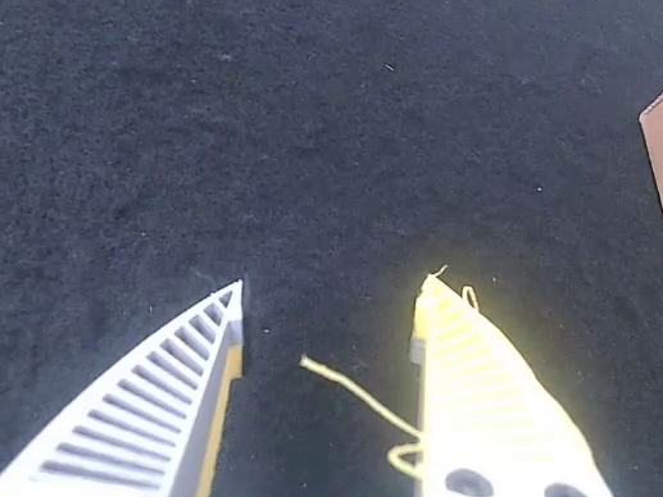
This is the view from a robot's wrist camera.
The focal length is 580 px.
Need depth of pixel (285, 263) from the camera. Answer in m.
Roughly 0.189 m

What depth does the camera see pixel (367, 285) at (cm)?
Roughly 19.3 cm

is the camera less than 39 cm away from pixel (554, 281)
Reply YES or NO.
YES

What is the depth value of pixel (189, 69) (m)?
Roughly 0.212 m

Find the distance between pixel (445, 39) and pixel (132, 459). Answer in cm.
Roughly 21.9 cm

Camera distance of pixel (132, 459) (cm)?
Roughly 8.0 cm

